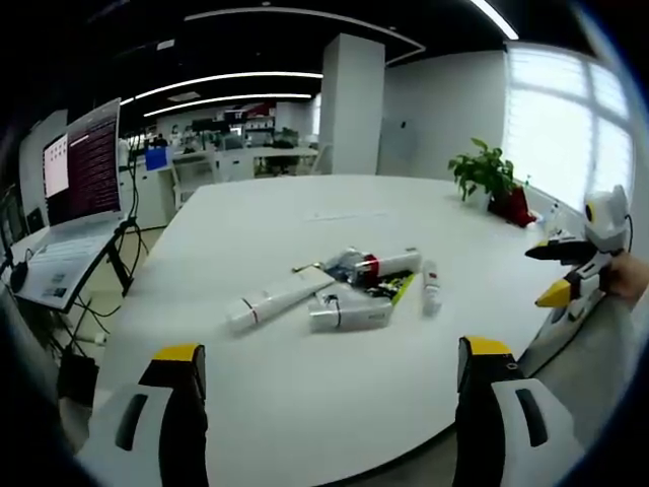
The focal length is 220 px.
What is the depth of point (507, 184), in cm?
72.3
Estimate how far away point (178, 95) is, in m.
3.54
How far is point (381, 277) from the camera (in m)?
0.40
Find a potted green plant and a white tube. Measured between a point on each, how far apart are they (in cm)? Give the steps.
Potted green plant: at (483, 177), depth: about 77.4 cm
White tube: at (258, 306), depth: about 28.4 cm
Offset in the image plane: about 90.5 cm
Depth offset = 77.4 - 28.4 = 49.0 cm
Straight-line distance = sqrt(offset in the image plane^2 + depth offset^2) = sqrt(90.5^2 + 49.0^2) = 102.9 cm
